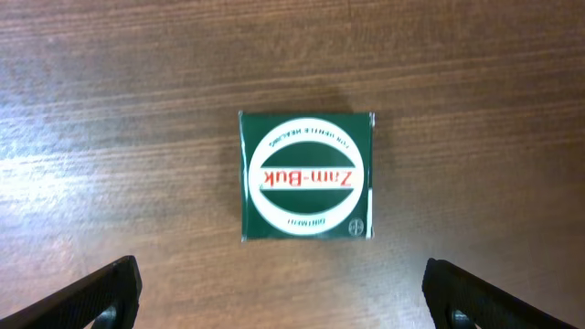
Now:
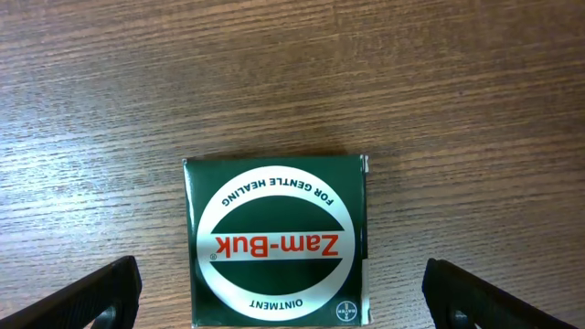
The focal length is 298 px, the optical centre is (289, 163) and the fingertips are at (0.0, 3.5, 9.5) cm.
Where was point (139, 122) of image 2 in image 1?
[190, 86]
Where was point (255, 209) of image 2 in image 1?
[293, 150]
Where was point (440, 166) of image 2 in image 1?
[422, 128]
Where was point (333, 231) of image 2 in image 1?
[348, 168]
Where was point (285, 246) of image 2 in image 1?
[314, 178]
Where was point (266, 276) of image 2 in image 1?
[299, 200]
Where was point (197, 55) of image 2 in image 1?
[240, 33]
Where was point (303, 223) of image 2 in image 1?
[328, 161]
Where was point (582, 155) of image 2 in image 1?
[520, 123]
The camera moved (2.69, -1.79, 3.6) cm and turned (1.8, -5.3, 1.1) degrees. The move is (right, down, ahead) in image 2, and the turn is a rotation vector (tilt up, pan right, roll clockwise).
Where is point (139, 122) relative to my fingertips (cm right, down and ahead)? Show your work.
Match in image 1: (190, 86)
Lens distortion: small
Without the rotation = (190, 86) rotated by (-1.8, 5.3, -1.1) degrees = (219, 99)
Disparity in x = 219 − 139 = 80 px
Pixels from centre = 219 − 289 = -70 px
Depth = (focal length × move right − pixels from centre × move ahead) ÷ disparity = (298 × 2.69 − (-70) × 3.6) ÷ 80 = (801.62 − (-252)) ÷ 80 = 1053.62 ÷ 80 = 13.2 cm
Right of the camera = (x − centre x) × depth ÷ focal length = (139 − 289) × 13.2 ÷ 298 = -6.6 cm
Down from the camera = (y − centre y) × depth ÷ focal length = (122 − 163) × 13.2 ÷ 298 = -1.8 cm
Offset = (right, down, depth) − fingertips = (-6.6, -1.8, 13.2) − (0.0, 3.5, 9.5) = (-6.6, -5.3, 3.7) cm
Is that point where the fingertips would close? no
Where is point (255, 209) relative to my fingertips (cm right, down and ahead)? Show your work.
Match in image 1: (293, 150)
Lens distortion: small
Without the rotation = (293, 150) rotated by (-1.8, 5.3, -1.1) degrees = (321, 159)
Disparity in x = 321 − 255 = 66 px
Pixels from centre = 321 − 289 = 32 px
Depth = (focal length × move right − pixels from centre × move ahead) ÷ disparity = (298 × 2.69 − 32 × 3.6) ÷ 66 = (801.62 − 115.2) ÷ 66 = 686.42 ÷ 66 = 10.4 cm
Right of the camera = (x − centre x) × depth ÷ focal length = (255 − 289) × 10.4 ÷ 298 = -1.2 cm
Down from the camera = (y − centre y) × depth ÷ focal length = (209 − 163) × 10.4 ÷ 298 = 1.6 cm
Offset = (right, down, depth) − fingertips = (-1.2, 1.6, 10.4) − (0.0, 3.5, 9.5) = (-1.2, -1.9, 0.9) cm
Is that point where the fingertips would close? no
